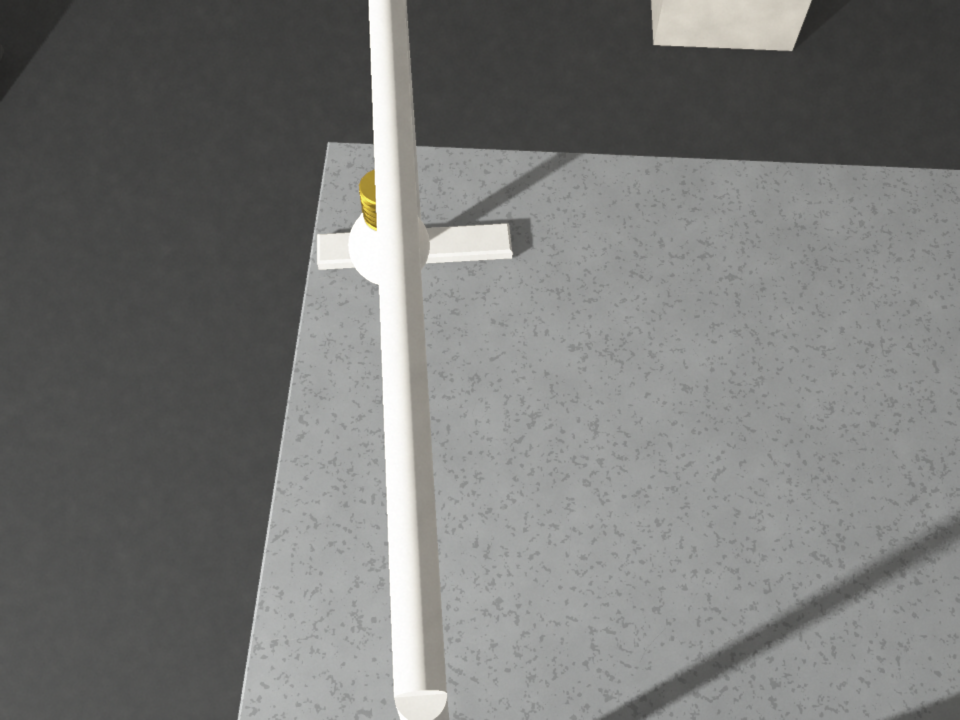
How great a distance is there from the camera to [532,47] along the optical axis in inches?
88.08

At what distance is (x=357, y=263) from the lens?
370 mm

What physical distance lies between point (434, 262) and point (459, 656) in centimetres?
32.0

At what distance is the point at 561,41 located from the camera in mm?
2247

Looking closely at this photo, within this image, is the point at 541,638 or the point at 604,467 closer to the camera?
the point at 541,638

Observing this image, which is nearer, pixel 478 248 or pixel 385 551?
pixel 385 551

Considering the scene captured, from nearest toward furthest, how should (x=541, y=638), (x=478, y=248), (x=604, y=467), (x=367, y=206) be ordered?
(x=367, y=206)
(x=541, y=638)
(x=604, y=467)
(x=478, y=248)

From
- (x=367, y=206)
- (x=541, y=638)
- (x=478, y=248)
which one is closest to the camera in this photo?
(x=367, y=206)

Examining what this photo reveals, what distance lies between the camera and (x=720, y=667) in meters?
0.67

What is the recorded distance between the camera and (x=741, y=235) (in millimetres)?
840

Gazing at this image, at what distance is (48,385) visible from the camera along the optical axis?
1.81m

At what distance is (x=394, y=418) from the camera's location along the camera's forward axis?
28.4cm

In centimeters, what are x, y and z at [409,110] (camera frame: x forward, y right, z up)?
(34.4, -2.4, 8.7)

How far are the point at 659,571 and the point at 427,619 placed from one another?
472mm

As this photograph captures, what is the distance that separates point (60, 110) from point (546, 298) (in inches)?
67.12

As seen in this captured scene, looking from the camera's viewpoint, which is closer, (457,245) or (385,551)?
(385,551)

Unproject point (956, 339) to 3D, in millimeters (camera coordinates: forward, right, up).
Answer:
(793, 382, 16)

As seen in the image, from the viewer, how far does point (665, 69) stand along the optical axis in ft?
7.25

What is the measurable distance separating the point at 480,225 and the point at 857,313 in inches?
12.44

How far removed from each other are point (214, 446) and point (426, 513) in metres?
1.56

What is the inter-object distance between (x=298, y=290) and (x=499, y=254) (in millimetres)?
1162

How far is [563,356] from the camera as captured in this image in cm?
78.2

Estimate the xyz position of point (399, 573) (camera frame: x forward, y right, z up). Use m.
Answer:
(0.262, -0.021, -0.057)
